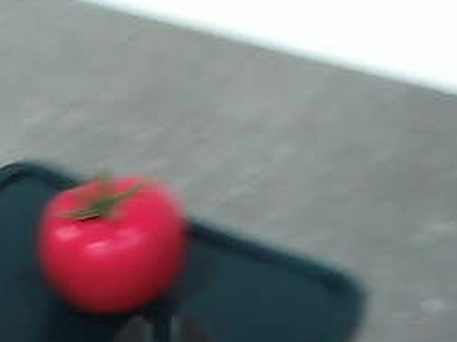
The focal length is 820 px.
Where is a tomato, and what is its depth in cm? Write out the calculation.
Location: (112, 235)
Endpoints: (39, 245), (183, 245)
Apparent span = 183 - 39 = 144 px
Real span ≈ 8.0 cm
Distance = focal length * real span / apparent span = 820 * 8.0 / 144 = 45.6 cm
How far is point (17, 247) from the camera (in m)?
0.52
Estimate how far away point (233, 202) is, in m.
0.57
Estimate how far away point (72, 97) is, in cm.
68.5
